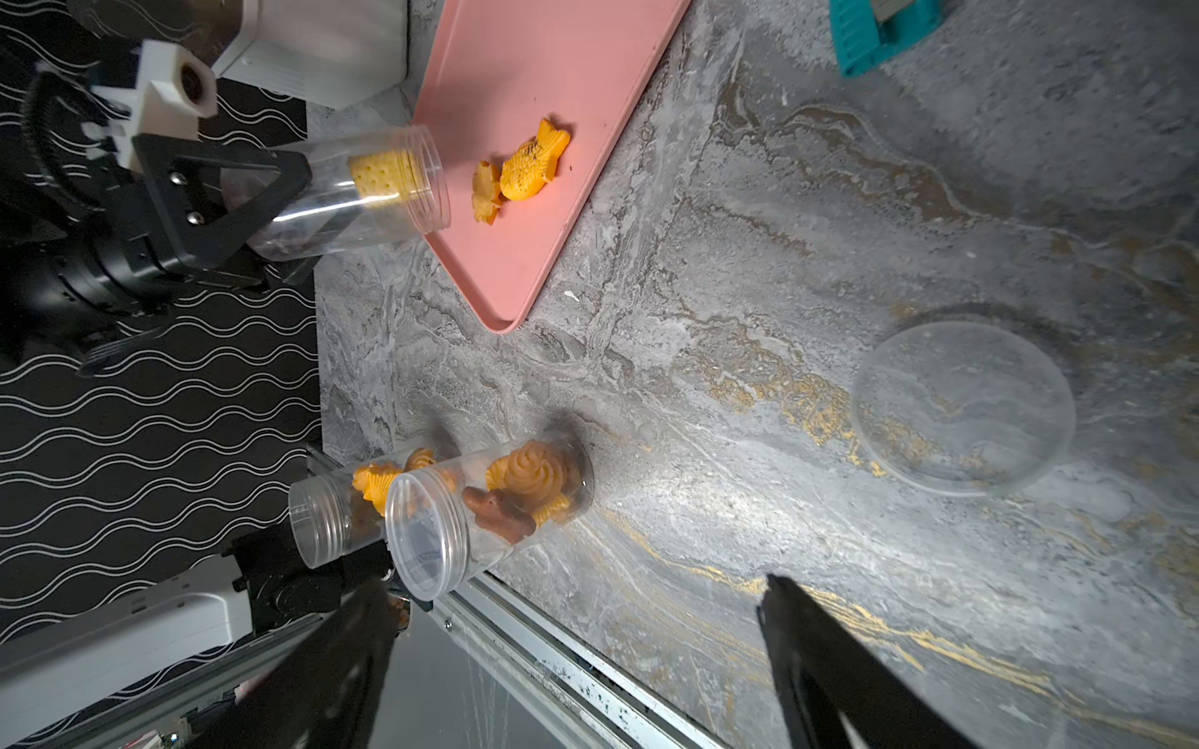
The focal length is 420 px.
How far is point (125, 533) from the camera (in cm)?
55.8
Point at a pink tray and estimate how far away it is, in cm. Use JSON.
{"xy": [526, 60], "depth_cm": 30.2}
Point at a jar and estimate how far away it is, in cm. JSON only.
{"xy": [481, 505], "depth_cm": 23.6}
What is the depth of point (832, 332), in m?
0.193
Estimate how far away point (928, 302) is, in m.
0.170
